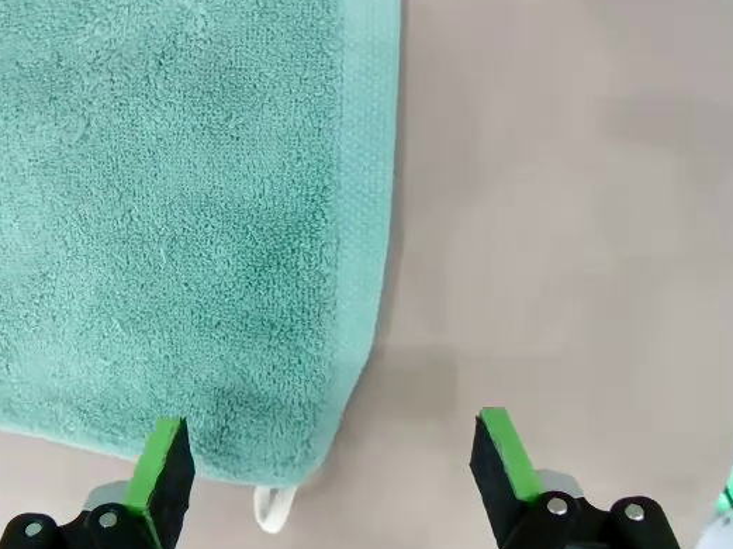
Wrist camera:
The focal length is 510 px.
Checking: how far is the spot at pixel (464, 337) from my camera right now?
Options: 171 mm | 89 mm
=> 171 mm
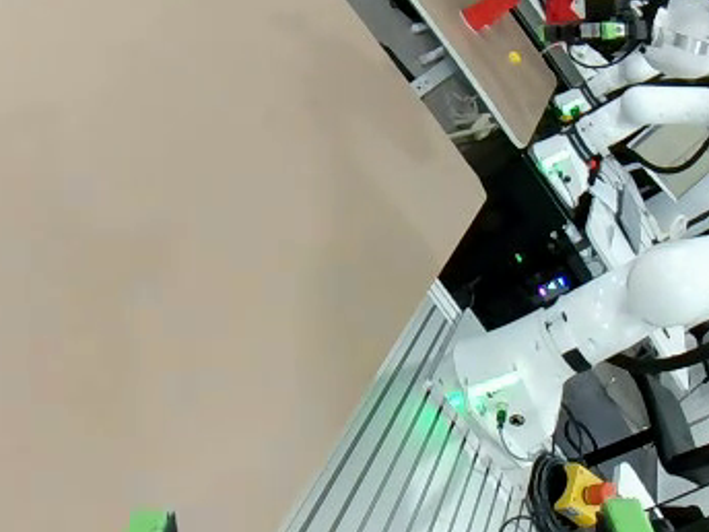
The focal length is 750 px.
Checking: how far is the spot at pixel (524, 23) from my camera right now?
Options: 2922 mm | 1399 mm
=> 2922 mm
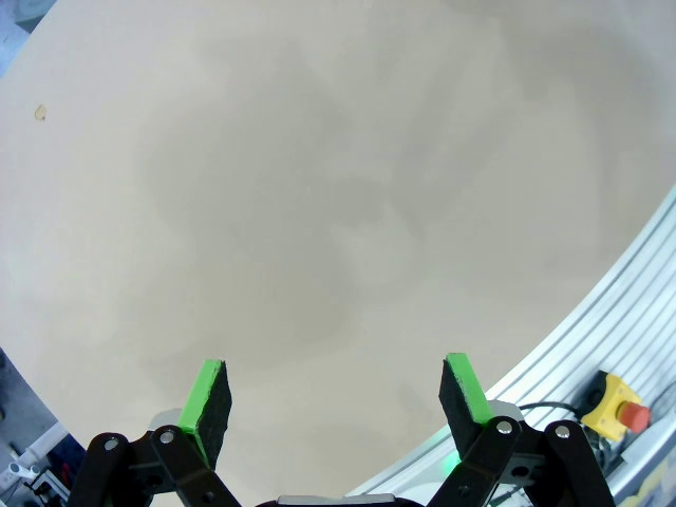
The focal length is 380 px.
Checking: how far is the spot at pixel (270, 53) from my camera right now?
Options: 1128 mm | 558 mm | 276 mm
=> 276 mm
